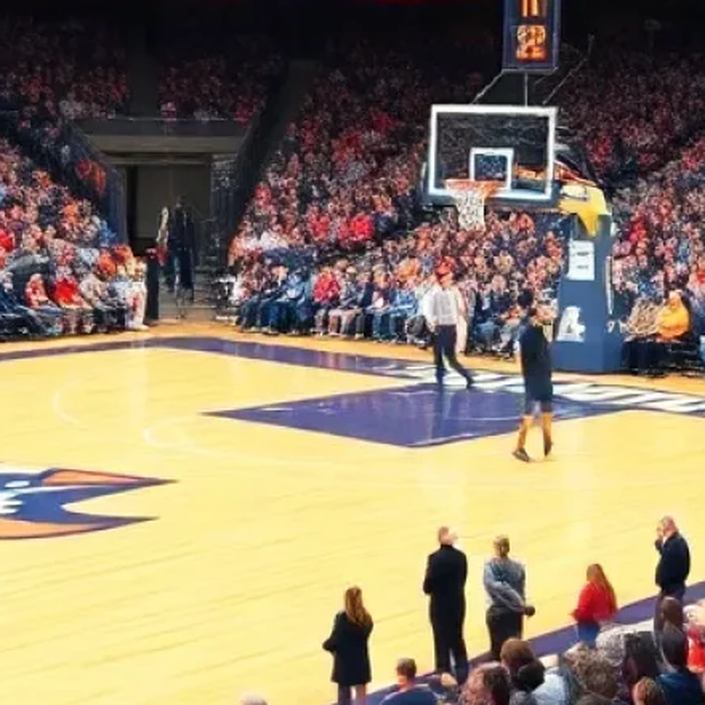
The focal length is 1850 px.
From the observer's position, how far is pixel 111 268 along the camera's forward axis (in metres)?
31.2

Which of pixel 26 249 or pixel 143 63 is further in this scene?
pixel 143 63

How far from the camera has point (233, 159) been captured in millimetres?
37718

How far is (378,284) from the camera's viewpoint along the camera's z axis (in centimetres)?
3013

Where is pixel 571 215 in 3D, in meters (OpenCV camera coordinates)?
(3.17, -1.98, 26.72)

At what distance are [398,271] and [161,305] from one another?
6776mm

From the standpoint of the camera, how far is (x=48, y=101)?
36.6 m

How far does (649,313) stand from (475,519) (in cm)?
1138

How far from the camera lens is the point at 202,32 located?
1586 inches

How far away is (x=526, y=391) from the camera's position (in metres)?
18.7

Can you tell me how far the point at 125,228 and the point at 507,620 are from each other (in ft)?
89.3

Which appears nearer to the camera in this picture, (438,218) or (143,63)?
(438,218)

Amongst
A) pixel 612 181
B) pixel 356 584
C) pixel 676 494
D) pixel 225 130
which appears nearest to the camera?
pixel 356 584

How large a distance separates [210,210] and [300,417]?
17.6 meters

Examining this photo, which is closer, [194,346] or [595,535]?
[595,535]

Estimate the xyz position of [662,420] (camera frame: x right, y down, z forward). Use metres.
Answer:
(3.64, 0.81, 21.73)

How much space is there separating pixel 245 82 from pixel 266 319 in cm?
926

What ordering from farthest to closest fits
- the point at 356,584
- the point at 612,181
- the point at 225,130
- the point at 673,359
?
the point at 225,130, the point at 612,181, the point at 673,359, the point at 356,584

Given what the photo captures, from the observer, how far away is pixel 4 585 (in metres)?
13.7

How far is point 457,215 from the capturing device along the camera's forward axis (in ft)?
103

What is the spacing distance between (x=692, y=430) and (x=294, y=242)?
13603mm

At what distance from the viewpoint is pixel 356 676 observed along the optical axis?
34.3 feet

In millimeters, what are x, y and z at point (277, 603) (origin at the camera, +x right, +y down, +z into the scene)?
(-506, 1733, 13230)
